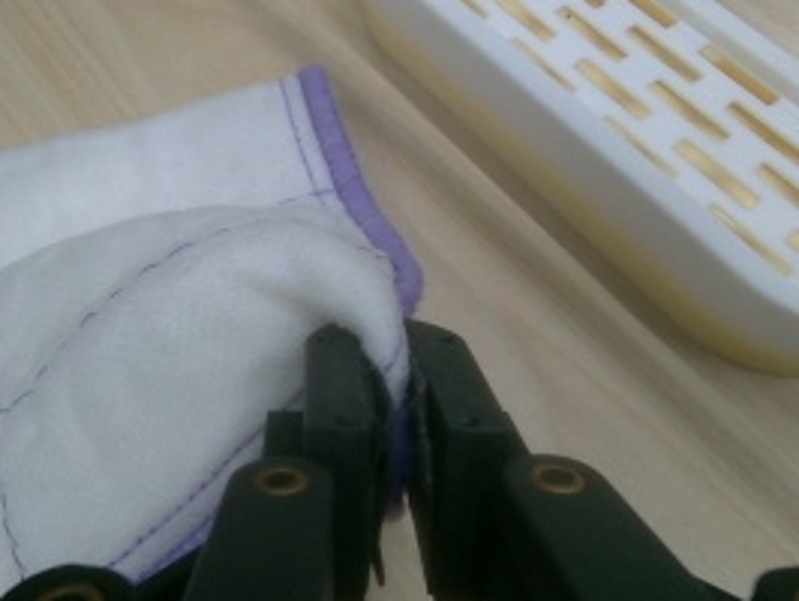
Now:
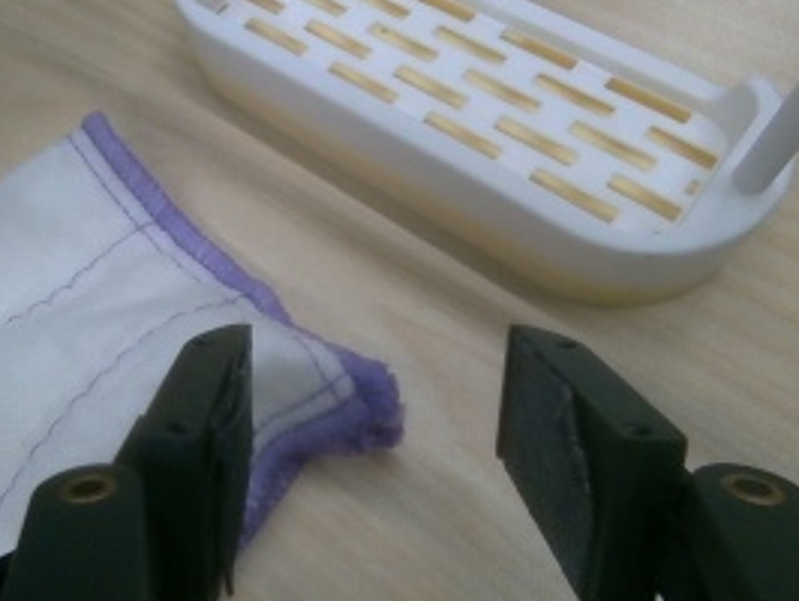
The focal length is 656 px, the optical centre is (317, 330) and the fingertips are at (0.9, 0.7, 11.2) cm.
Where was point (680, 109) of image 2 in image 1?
out of view
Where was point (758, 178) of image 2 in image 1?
out of view
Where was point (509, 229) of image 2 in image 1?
[670, 260]
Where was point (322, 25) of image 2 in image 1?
out of view
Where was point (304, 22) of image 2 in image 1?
out of view
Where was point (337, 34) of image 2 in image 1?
[520, 8]
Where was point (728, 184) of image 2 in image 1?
out of view
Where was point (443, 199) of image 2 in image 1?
[603, 211]
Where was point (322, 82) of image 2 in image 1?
[505, 55]
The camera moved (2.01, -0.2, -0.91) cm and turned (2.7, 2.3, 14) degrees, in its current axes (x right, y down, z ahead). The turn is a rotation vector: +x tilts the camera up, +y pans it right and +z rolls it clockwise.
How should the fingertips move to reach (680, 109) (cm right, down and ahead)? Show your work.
Same point in image 1: out of view, so can't triangulate
Depth ≈ 16.5 cm
Right of the camera = (x - centre x) * depth / focal length = (680 - 317) * 16.5 / 656 = 9.1 cm
Down from the camera = (y - centre y) * depth / focal length = (109 - 330) * 16.5 / 656 = -5.6 cm
Offset = (right, down, depth) - fingertips = (9.1, -5.6, 16.5) - (0.9, 0.7, 11.2) = (8.2, -6.3, 5.3) cm
If I closed now, would that point be between the fingertips? no
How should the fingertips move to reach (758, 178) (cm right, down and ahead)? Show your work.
Same point in image 1: out of view, so can't triangulate
Depth ≈ 13.3 cm
Right of the camera ≈ 9.1 cm
Down from the camera ≈ -3.1 cm
Offset = (right, down, depth) - fingertips = (9.1, -3.1, 13.3) - (0.9, 0.7, 11.2) = (8.2, -3.8, 2.1) cm
If I closed now, would that point be between the fingertips? no
